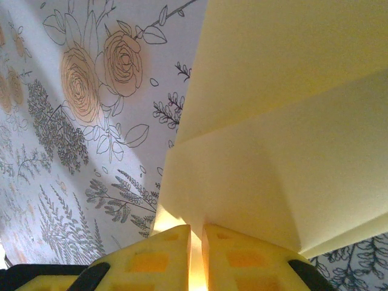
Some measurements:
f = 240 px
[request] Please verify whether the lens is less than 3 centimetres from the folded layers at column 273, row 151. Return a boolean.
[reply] False
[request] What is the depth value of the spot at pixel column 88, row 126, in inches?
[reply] 5.1
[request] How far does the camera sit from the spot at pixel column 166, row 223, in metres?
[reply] 0.107
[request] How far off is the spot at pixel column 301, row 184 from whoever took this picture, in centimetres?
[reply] 6.4
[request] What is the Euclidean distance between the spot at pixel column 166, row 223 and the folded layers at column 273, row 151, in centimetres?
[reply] 6.3
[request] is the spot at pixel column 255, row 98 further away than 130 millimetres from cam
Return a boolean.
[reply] False
